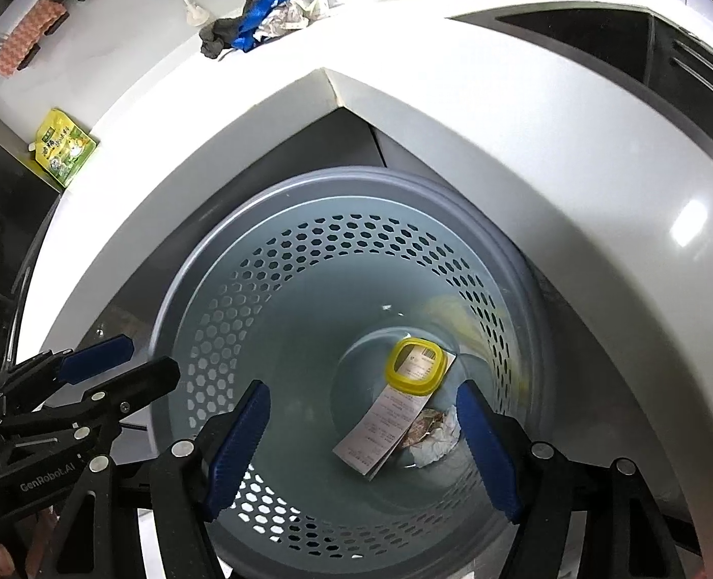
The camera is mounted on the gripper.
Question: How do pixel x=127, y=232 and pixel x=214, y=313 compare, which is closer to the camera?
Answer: Pixel x=127, y=232.

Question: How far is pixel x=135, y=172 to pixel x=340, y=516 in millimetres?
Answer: About 334 mm.

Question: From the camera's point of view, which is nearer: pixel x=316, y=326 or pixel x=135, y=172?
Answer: Pixel x=135, y=172.

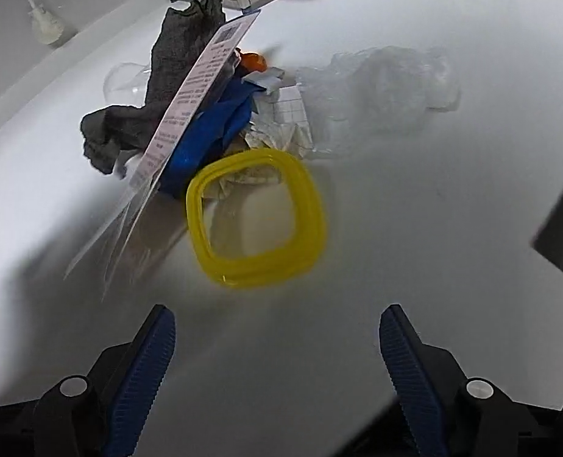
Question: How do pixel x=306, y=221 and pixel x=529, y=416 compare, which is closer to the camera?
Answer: Pixel x=529, y=416.

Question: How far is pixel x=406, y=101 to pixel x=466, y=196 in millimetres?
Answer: About 67 mm.

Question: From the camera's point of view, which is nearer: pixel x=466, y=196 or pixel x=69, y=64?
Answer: Pixel x=466, y=196.

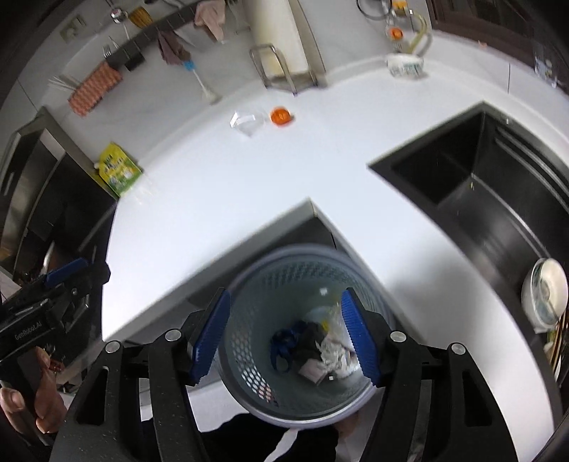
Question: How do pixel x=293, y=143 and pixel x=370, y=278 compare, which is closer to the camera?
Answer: Pixel x=370, y=278.

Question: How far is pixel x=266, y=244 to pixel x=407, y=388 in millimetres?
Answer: About 282 mm.

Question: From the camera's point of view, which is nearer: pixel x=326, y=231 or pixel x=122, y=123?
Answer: Pixel x=326, y=231.

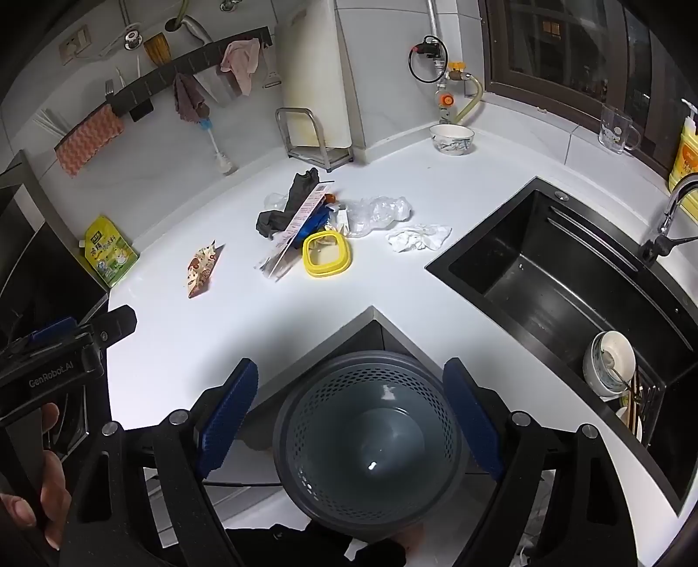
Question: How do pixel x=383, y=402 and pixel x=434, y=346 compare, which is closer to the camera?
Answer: Pixel x=434, y=346.

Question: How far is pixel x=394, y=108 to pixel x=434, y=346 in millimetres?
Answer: About 587 mm.

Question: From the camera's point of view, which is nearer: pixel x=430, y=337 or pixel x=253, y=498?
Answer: Pixel x=430, y=337.

